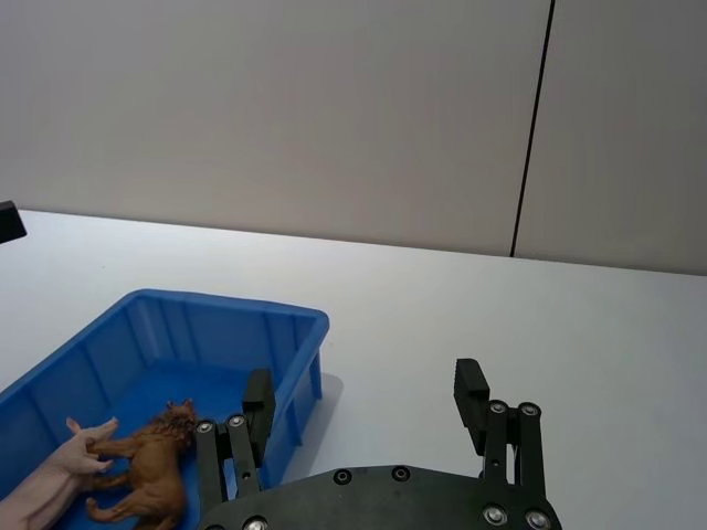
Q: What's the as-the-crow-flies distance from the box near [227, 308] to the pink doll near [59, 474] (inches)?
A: 5.8 in
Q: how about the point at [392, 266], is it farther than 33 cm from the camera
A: yes
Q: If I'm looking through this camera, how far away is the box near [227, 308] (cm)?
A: 34.5 cm
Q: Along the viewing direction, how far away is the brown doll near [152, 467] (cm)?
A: 27.1 cm
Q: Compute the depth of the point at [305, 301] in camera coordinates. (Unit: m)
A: 0.481 m
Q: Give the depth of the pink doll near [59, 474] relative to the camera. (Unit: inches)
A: 10.3 in
